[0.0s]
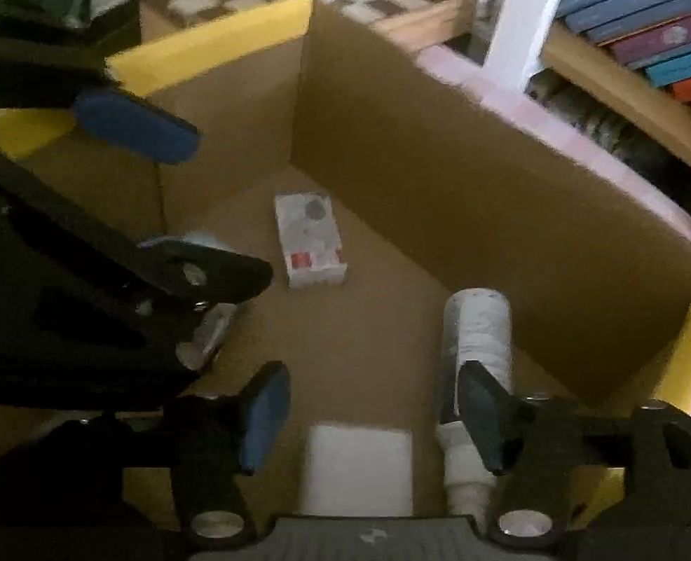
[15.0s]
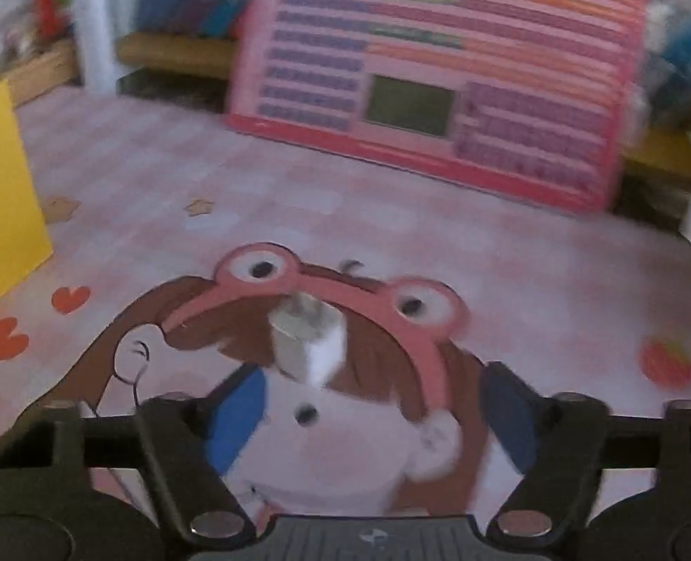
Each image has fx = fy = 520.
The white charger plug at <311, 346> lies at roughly 8.6 inches from the camera.
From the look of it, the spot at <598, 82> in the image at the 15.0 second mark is 12.4 inches from the camera.
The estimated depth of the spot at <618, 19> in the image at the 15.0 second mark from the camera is 11.7 inches.
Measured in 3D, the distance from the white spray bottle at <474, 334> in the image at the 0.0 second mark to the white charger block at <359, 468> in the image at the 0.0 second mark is 3.2 inches.
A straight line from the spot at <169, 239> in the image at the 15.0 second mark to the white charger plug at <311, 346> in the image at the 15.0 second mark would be 5.6 inches long.
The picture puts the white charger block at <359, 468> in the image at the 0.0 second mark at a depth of 7.6 inches.
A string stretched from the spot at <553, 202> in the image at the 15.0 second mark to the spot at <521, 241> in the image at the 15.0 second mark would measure 2.1 inches.
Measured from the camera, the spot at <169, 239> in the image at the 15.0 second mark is 12.3 inches away.
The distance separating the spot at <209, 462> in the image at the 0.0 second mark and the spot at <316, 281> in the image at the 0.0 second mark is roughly 7.8 inches.
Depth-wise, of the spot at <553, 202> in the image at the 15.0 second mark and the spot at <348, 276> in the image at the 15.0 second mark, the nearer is the spot at <348, 276> in the image at the 15.0 second mark.
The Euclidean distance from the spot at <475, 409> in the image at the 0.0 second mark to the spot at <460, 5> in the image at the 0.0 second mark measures 17.2 inches.
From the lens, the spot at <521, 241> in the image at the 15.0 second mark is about 12.6 inches away.
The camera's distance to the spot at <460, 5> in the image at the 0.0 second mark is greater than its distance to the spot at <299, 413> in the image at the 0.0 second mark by 8.0 inches.
